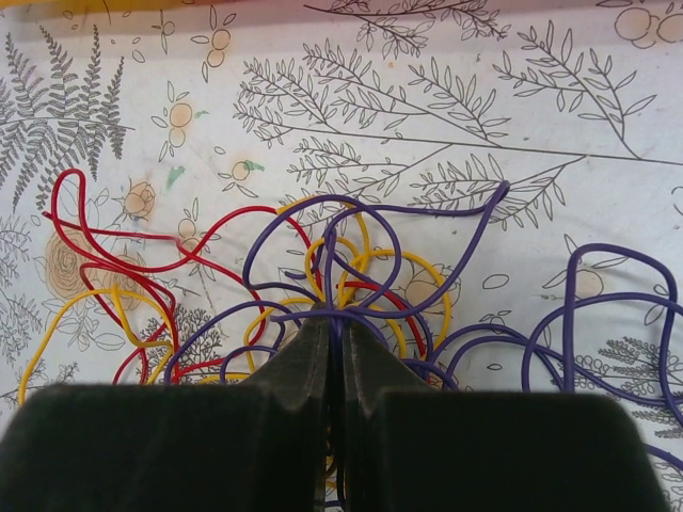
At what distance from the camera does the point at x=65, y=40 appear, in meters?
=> 0.216 meters
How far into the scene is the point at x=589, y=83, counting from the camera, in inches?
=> 4.9 inches
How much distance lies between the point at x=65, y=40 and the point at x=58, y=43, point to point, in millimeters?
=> 6 millimeters
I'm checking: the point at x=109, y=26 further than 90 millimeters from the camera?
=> yes
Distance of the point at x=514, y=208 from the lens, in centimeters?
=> 13.2 centimeters
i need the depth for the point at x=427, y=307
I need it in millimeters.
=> 142 millimeters
